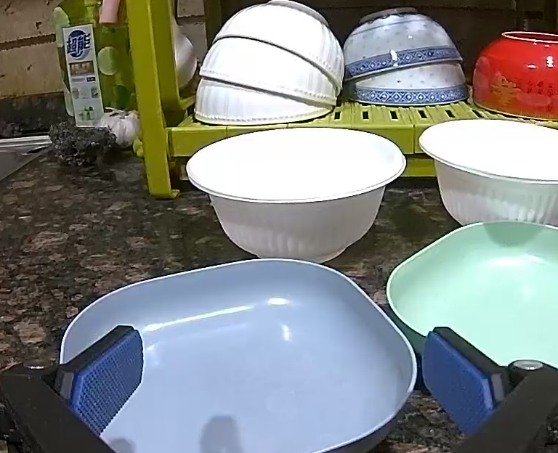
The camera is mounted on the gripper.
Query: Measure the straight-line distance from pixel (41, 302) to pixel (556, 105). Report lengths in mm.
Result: 402 millimetres
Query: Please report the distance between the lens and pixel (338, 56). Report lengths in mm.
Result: 436 millimetres
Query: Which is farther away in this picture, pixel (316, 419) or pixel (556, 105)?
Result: pixel (556, 105)
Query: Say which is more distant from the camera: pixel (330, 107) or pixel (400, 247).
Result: pixel (330, 107)
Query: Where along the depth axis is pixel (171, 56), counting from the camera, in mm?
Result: 430 millimetres
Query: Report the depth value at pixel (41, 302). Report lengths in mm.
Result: 298 millimetres
